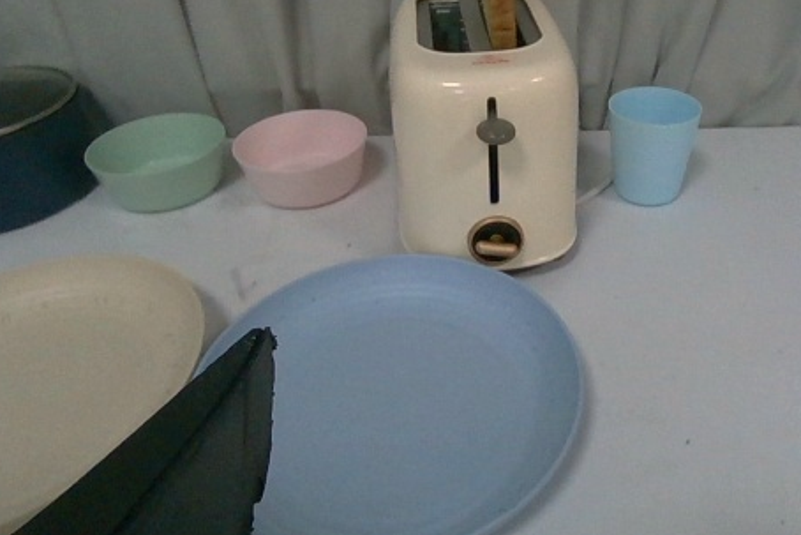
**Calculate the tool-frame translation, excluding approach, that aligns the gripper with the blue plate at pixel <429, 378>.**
3.8 centimeters to the left; 26.5 centimeters down

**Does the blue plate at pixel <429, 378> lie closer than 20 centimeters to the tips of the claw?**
No

